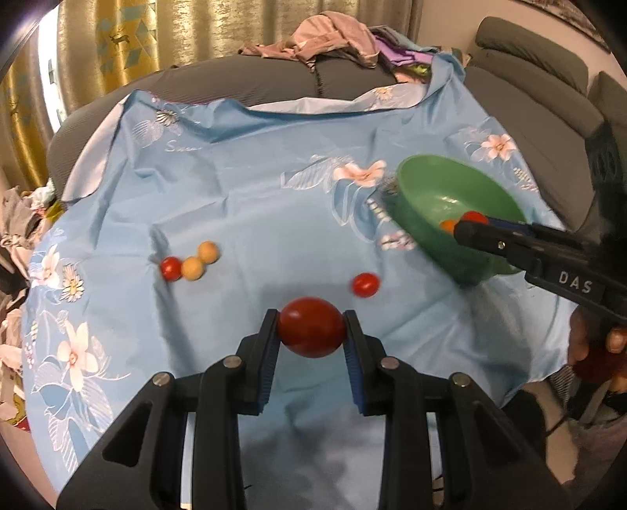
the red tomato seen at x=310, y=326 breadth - 0.031 m.
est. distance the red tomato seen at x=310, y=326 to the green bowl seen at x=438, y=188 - 0.348 m.
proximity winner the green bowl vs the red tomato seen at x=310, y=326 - The red tomato.
